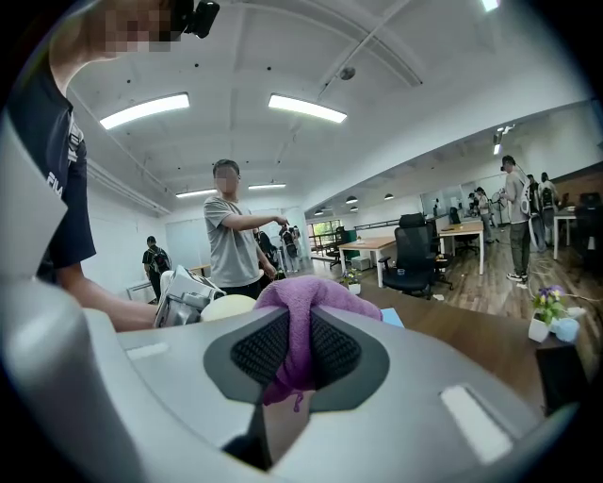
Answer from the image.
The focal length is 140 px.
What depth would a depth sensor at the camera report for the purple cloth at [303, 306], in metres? 0.10 m.
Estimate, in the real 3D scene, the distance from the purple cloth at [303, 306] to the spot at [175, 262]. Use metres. 5.84 m.
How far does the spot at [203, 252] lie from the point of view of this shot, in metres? 4.39 m.
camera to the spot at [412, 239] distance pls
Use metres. 1.52 m.
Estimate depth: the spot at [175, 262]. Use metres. 3.90 m.
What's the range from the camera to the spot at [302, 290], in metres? 0.10 m.
